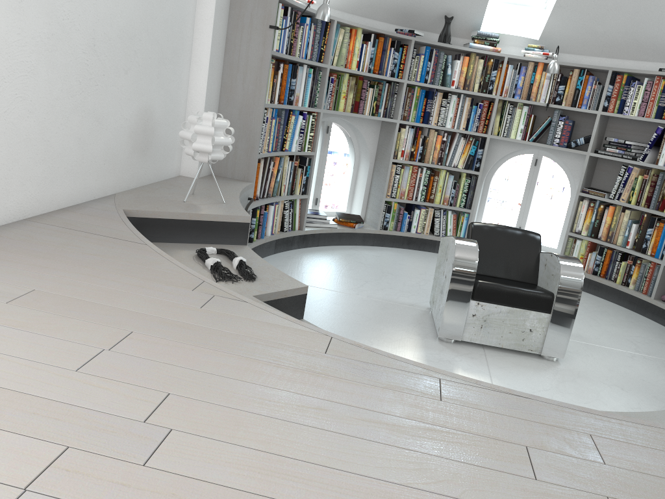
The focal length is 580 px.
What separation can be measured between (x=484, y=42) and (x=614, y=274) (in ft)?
8.20

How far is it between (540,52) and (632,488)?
4.91m

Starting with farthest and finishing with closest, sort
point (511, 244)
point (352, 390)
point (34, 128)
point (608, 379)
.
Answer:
point (511, 244), point (608, 379), point (34, 128), point (352, 390)

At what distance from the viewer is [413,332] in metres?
3.81

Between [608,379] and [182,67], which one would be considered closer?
[608,379]

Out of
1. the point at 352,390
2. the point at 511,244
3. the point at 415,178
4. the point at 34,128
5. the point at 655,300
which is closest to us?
the point at 352,390

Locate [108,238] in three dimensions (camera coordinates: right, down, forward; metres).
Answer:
(-0.96, 0.03, 2.45)

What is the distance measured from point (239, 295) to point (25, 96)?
4.17 feet

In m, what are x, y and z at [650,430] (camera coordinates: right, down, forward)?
(0.87, 0.54, 1.58)

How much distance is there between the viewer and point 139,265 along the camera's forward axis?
7.21 ft

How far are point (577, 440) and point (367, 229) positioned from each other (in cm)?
436

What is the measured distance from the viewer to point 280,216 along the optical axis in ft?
16.5

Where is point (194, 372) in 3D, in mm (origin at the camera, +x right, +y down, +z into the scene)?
(-357, 363, 1489)

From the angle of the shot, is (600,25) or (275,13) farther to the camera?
(600,25)

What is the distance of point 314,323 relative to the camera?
3.70 m

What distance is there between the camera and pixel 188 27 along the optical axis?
12.5ft

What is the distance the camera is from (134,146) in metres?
3.39

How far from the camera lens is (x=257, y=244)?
4.71 metres

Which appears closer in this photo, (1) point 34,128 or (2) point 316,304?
(1) point 34,128

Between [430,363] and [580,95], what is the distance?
3346mm

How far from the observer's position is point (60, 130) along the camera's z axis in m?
2.66

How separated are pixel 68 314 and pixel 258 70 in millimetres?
2845

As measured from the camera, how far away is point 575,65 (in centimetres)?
534
